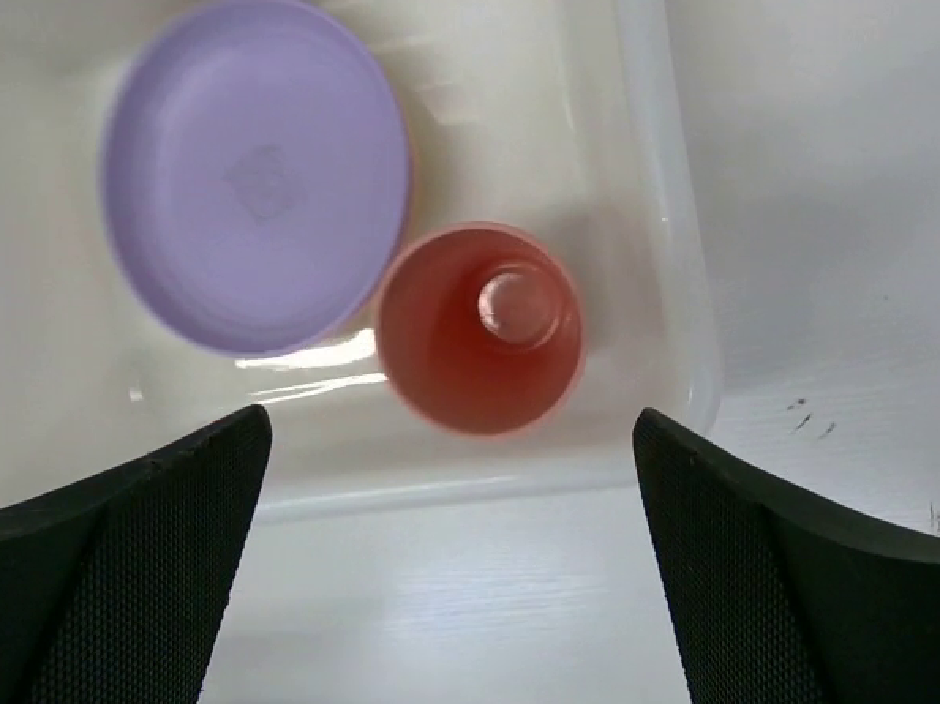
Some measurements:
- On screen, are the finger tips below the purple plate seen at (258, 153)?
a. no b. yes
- b. yes
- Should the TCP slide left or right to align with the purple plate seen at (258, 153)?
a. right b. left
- b. left
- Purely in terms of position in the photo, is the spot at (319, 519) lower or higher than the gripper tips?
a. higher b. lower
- b. lower
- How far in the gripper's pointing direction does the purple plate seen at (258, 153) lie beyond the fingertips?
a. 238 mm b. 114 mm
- a. 238 mm
